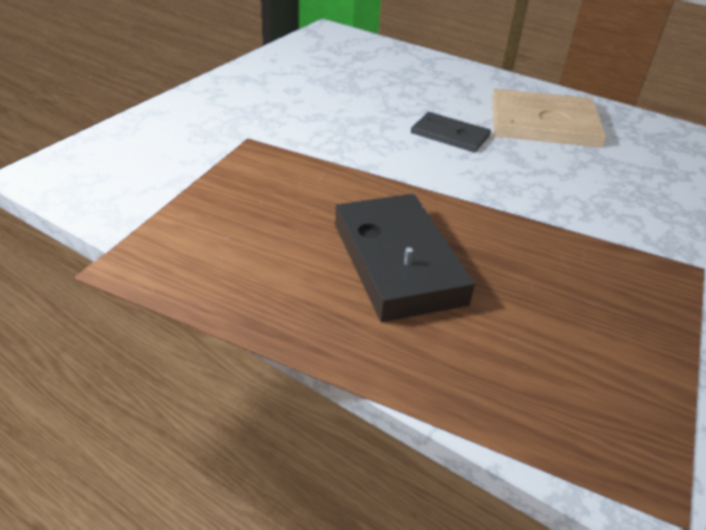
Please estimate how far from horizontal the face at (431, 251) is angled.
roughly 0°

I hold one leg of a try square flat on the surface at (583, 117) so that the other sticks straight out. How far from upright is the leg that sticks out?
roughly 0°

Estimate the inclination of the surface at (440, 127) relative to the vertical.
roughly 88°

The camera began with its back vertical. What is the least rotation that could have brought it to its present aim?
roughly 41°

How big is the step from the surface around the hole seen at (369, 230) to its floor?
roughly 0.7 centimeters

